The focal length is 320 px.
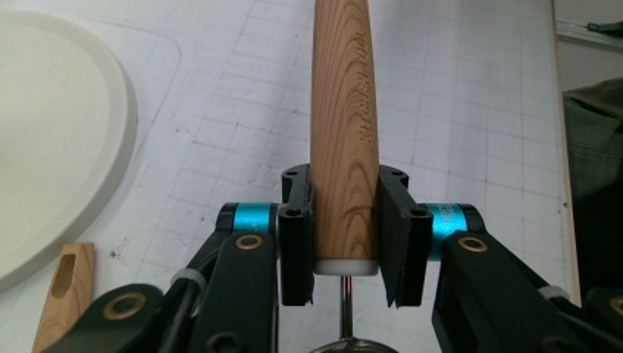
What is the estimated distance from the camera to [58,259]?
0.18 m

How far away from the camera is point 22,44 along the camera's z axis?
22.2cm

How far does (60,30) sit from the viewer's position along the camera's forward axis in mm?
229

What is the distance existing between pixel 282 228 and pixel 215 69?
19.2 centimetres

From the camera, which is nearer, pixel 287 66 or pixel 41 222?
pixel 41 222

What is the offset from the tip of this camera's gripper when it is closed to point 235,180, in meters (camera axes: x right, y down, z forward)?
(-0.057, -0.005, 0.087)

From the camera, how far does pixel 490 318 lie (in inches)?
1.99

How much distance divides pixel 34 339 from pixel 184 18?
8.95 inches

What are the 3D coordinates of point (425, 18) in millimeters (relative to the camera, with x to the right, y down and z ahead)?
(92, -127, 256)

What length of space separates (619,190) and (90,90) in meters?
0.45

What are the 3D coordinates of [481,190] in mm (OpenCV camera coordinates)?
(108, 9, 202)

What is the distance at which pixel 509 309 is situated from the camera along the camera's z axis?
5.2 cm

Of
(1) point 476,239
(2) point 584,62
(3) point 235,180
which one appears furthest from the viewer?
(2) point 584,62

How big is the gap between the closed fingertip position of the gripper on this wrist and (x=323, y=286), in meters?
0.08

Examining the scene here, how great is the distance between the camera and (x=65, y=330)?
0.498 feet

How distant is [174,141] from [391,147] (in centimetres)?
14.3

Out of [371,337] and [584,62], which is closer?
[371,337]

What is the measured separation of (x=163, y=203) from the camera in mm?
194

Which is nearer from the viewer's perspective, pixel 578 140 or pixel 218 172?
pixel 218 172

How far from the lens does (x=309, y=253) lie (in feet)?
0.26

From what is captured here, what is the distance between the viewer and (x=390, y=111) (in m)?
0.22

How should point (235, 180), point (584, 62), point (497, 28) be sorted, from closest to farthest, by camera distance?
point (235, 180), point (497, 28), point (584, 62)

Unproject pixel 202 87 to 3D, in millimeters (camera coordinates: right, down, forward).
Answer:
(-78, -63, 226)

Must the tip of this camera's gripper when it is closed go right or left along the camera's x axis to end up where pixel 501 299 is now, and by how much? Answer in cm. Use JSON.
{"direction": "right", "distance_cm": 2.3}

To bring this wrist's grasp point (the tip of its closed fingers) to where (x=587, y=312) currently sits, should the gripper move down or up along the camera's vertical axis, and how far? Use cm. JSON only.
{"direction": "down", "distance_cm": 1.6}

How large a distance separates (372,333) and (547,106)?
0.655 feet

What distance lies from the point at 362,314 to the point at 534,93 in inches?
7.87
